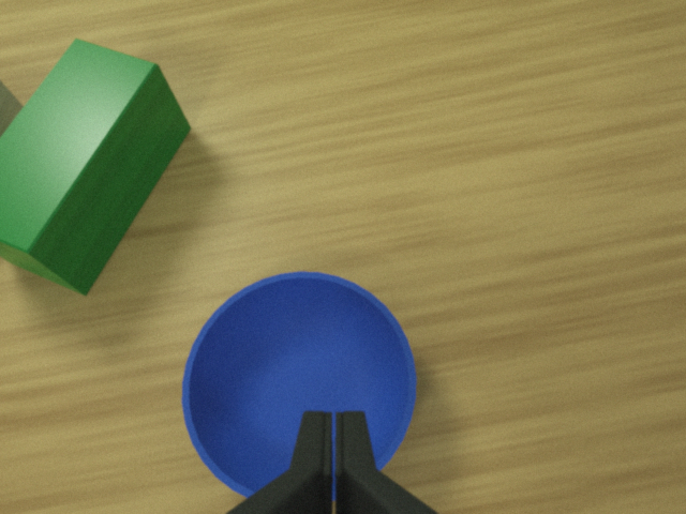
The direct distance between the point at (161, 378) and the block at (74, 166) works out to 105 millimetres.
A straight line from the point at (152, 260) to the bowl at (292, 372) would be 96 millimetres long.
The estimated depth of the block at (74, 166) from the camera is 274 millimetres.
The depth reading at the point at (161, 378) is 287 millimetres.
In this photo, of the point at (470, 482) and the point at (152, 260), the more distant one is the point at (152, 260).
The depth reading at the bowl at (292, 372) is 279 millimetres.
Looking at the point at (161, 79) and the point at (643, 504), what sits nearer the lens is the point at (643, 504).
